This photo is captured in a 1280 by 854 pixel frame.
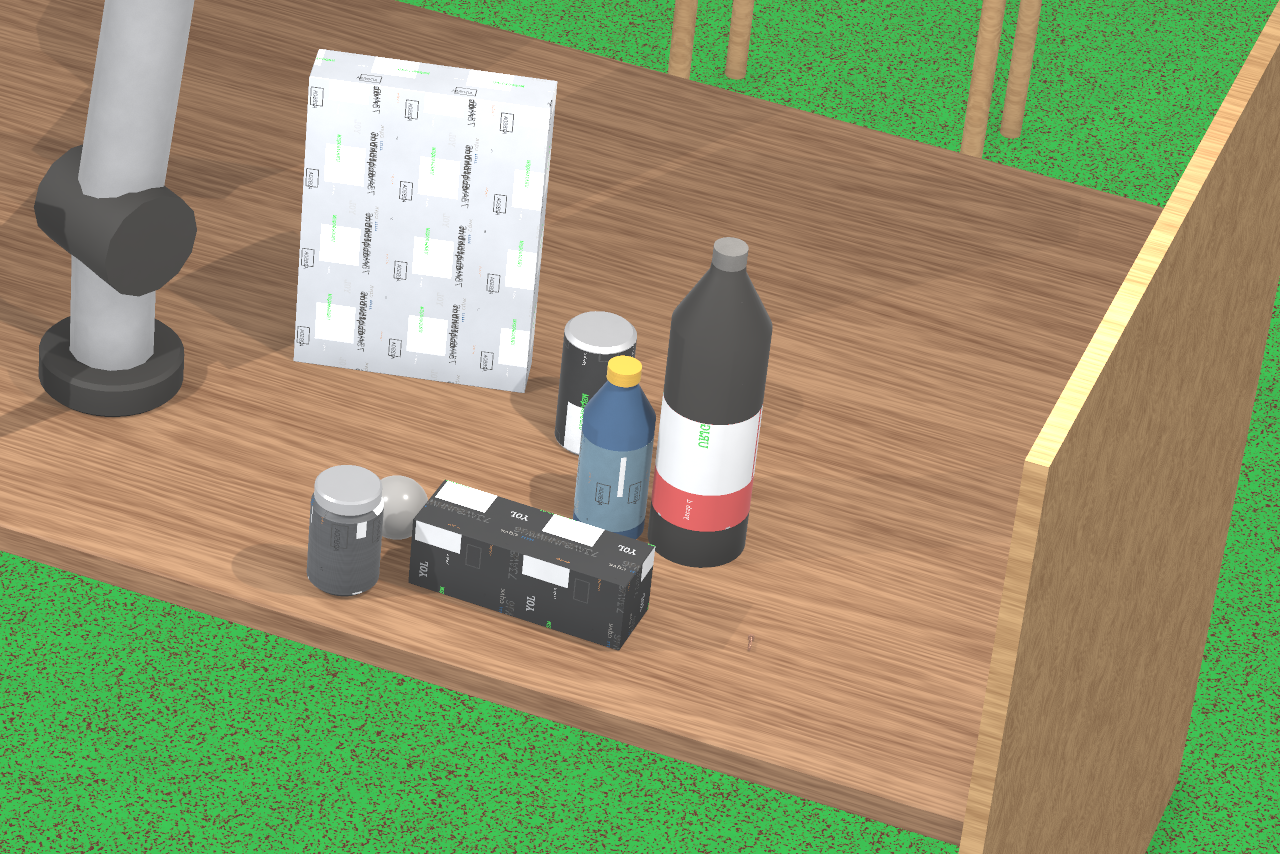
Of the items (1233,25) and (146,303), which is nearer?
(146,303)

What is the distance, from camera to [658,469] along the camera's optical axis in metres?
4.045

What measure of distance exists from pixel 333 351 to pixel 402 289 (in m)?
0.099

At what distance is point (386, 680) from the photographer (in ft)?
16.557

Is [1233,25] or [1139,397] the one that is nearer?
[1139,397]

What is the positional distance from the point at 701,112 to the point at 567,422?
634 millimetres

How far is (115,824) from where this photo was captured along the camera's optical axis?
480.8 cm

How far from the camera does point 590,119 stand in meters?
4.679

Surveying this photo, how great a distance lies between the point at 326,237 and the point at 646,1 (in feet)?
7.185

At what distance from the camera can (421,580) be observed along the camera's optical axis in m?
4.006

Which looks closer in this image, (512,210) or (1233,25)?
(512,210)

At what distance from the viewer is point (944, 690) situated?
3957 mm

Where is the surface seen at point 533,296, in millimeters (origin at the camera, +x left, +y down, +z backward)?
(98, -120, -4210)

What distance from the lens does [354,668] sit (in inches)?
199.17

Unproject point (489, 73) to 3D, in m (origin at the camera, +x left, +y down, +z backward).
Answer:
(0.135, -0.318, -4.132)

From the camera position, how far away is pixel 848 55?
6253 mm

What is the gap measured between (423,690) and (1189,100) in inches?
67.49
